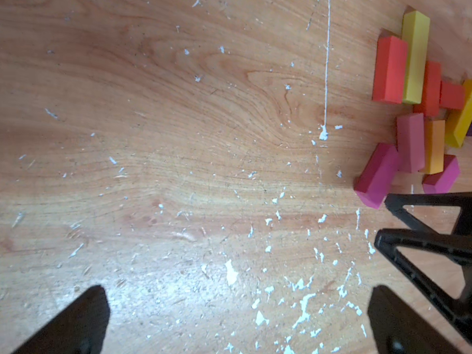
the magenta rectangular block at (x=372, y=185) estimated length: 6.6 centimeters.
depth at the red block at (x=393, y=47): 26.8 centimeters.
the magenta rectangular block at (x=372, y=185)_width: 3.1 centimeters.
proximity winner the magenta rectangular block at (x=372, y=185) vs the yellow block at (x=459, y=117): The magenta rectangular block.
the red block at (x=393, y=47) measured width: 3.2 centimeters.
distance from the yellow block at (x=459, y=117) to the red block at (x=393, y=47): 16.2 centimeters.
